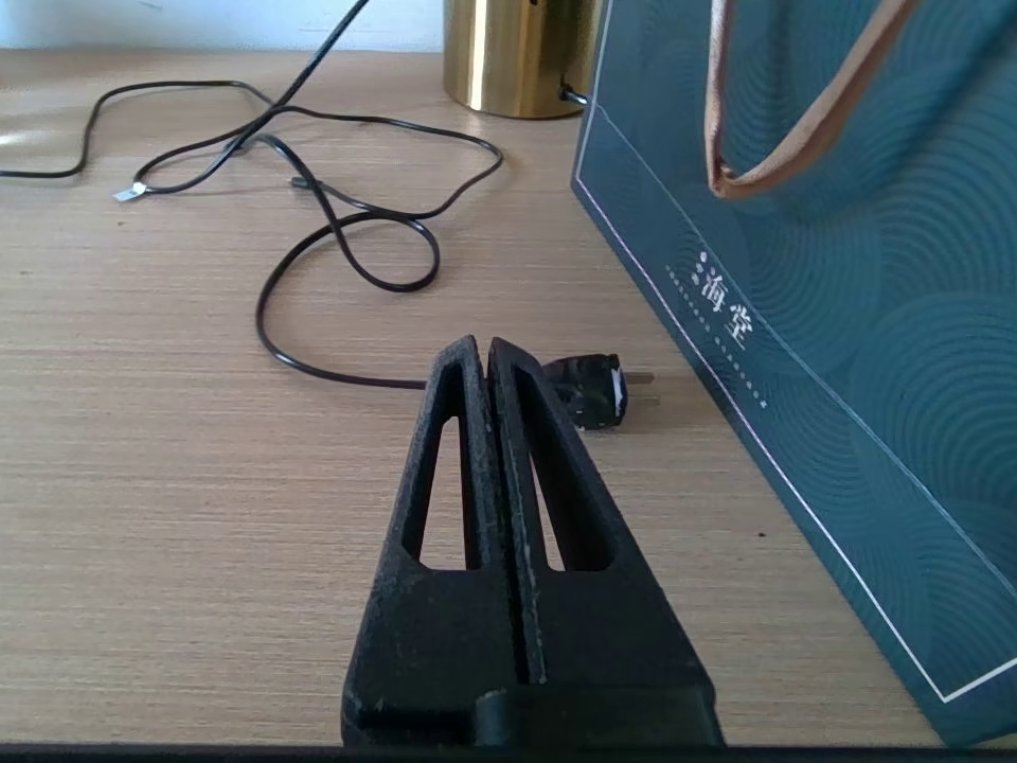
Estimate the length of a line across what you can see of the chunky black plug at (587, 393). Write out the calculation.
Physical size: about 3.2 cm
Edges: (580, 355), (595, 429)
Apparent size = sqrt((595 - 580)^2 + (429 - 355)^2) = 76 px
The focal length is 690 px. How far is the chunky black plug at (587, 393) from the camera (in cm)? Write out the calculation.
Depth = focal length * physical size / apparent size = 690 * 3.2 / 76 = 29.1 cm
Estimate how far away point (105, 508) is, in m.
0.264
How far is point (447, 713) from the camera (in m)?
0.066
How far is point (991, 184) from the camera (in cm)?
16.0
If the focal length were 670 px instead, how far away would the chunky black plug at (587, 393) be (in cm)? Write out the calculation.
Depth = focal length * physical size / apparent size = 670 * 3.2 / 76 = 28.2 cm
